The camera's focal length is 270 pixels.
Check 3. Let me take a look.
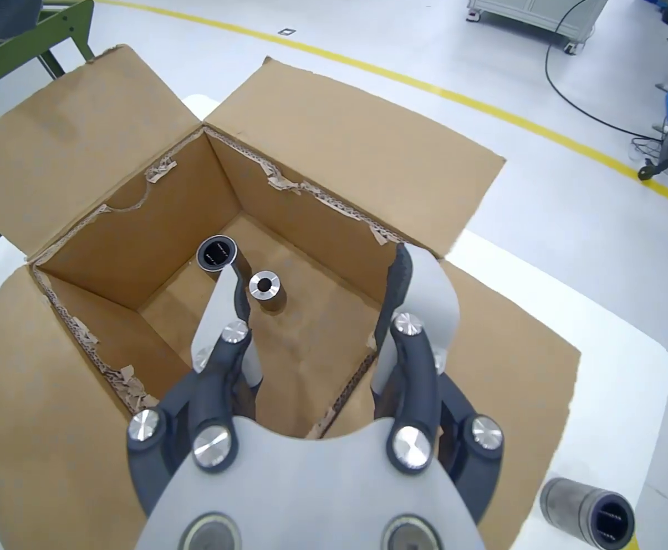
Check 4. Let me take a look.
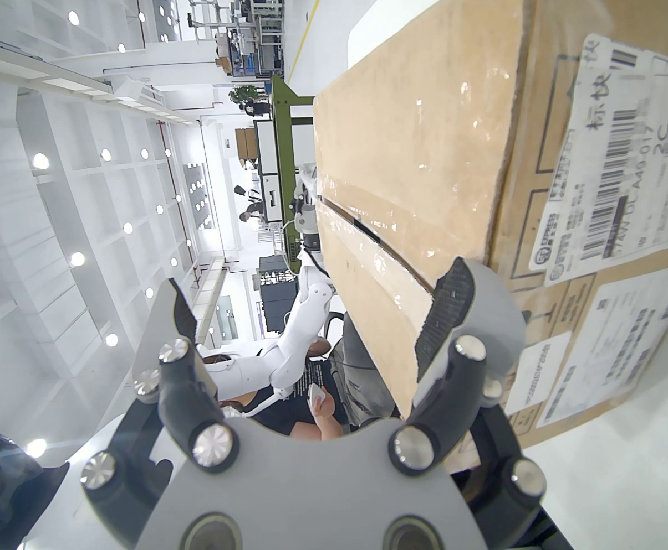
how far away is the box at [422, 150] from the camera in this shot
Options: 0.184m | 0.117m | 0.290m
0.117m

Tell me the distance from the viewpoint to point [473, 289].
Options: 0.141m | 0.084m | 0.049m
0.084m

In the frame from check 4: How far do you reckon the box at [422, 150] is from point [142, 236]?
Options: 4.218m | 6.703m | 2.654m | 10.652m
6.703m

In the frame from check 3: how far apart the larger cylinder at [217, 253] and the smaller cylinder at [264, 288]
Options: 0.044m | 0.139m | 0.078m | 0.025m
0.078m

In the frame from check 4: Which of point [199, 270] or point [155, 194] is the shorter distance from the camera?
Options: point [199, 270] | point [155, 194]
point [155, 194]

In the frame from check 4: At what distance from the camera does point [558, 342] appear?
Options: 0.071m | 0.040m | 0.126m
0.126m

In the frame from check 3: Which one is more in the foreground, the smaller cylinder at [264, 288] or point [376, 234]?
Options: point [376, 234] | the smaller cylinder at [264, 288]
point [376, 234]

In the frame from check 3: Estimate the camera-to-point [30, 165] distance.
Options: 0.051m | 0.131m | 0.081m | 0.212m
0.212m

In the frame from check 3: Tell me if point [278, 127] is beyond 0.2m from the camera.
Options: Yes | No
Yes

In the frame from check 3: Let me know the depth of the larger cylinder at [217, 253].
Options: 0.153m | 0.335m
0.335m

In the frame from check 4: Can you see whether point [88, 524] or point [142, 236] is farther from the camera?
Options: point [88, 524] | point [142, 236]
point [142, 236]

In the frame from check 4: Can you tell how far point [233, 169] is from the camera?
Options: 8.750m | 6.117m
6.117m

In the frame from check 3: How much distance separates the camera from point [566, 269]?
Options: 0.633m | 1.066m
1.066m

